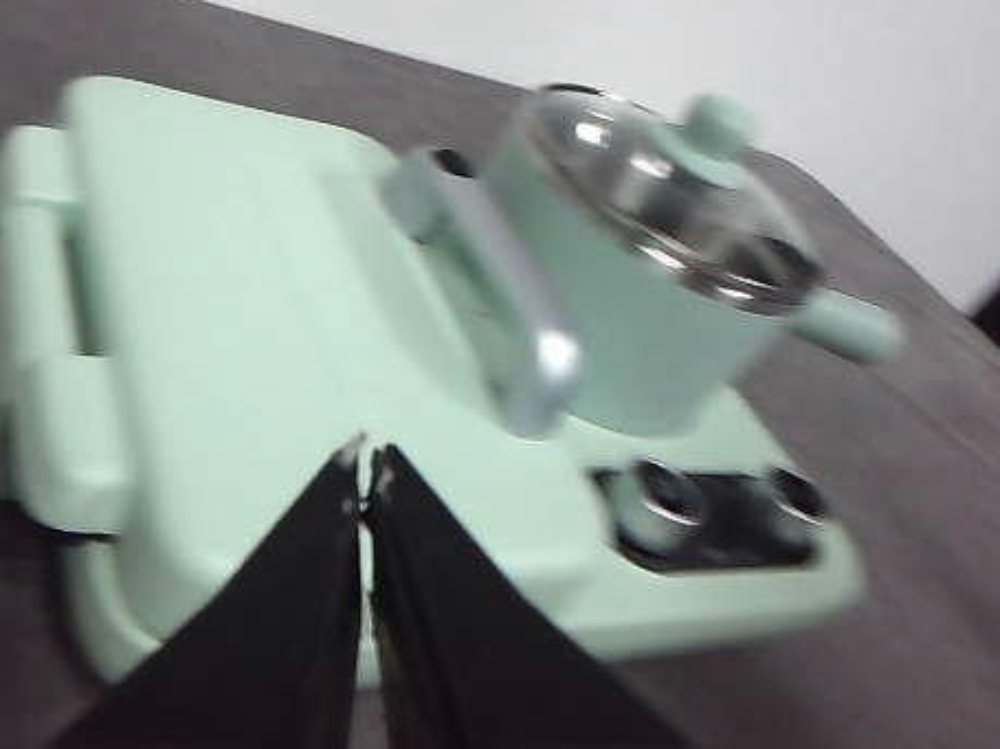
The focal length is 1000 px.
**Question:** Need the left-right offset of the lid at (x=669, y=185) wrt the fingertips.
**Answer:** 13.3 cm right

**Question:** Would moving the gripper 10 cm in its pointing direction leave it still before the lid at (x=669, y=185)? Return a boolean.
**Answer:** true

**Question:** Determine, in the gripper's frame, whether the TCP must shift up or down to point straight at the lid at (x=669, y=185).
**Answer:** down

